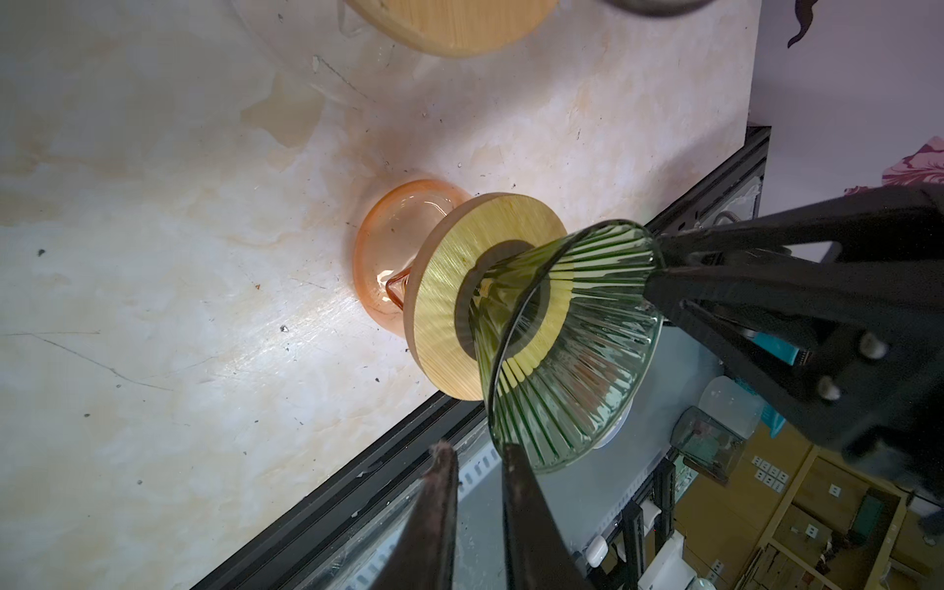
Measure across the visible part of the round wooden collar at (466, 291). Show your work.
Real size ≈ 8.6 cm
Edges: (425, 373), (516, 194)
Size in pixels = √((516 − 425)² + (373 − 194)²) = 201 px
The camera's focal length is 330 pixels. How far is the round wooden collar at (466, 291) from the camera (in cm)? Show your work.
Depth = focal length × real size / size in pixels = 330 × 8.6 / 201 = 14.1 cm
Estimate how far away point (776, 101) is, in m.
0.499
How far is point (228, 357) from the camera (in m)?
0.192
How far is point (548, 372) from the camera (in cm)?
17.1
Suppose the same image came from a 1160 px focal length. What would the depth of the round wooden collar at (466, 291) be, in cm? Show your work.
Depth = focal length × real size / size in pixels = 1160 × 8.6 / 201 = 49.6 cm
